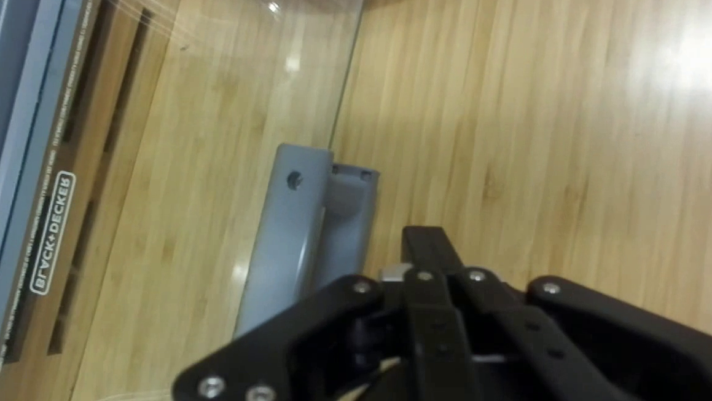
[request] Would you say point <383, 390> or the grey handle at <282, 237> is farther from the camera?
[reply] The grey handle at <282, 237>
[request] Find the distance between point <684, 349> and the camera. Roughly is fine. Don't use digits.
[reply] Ten centimetres
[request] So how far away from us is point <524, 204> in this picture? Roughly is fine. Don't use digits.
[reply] Nineteen centimetres
